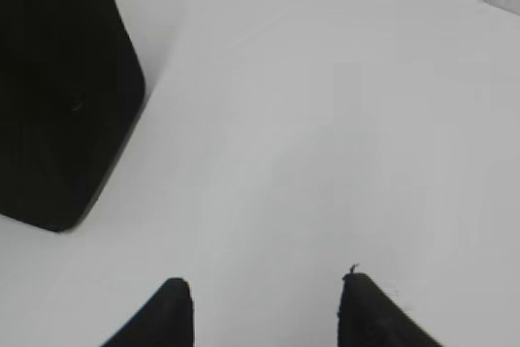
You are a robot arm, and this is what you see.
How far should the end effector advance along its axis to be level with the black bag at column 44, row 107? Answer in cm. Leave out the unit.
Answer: 20
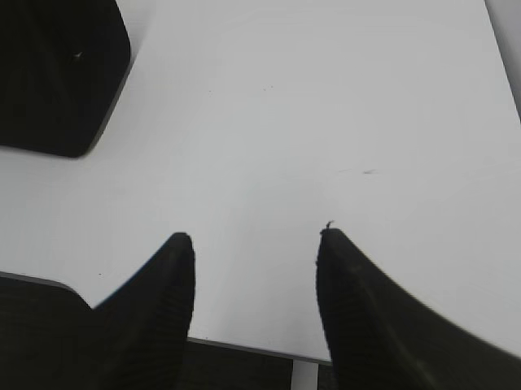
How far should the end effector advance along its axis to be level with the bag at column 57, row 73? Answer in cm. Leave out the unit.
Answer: 22
